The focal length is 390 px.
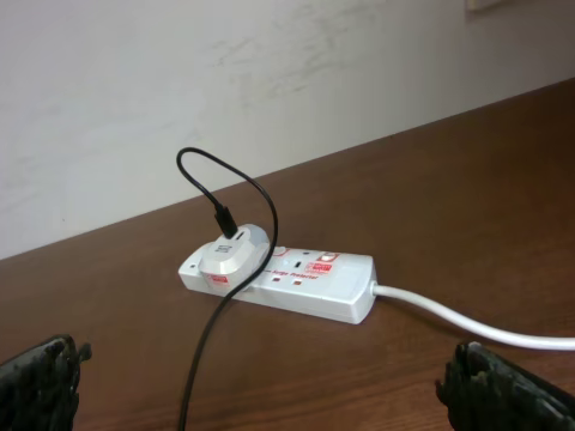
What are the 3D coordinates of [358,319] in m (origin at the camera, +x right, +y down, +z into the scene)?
(0.056, 0.083, 0.314)

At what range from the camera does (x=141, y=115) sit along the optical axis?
0.564 m

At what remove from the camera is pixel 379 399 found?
25.9 cm

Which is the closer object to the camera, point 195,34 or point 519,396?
point 519,396

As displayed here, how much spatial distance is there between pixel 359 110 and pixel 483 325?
1.285 ft

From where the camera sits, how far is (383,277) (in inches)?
13.97

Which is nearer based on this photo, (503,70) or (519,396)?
(519,396)

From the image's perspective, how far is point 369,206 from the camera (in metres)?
0.458

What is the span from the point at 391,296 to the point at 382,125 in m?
0.364

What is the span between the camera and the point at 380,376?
27.3 cm

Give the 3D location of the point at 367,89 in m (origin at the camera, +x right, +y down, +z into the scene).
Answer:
(0.117, -0.187, 0.580)

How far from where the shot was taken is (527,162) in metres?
0.447

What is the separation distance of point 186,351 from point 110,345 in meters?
0.092

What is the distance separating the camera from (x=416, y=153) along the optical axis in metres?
0.536

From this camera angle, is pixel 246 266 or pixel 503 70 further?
pixel 503 70

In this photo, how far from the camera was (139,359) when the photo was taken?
34.9 cm

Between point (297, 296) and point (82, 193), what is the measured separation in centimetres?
45.4
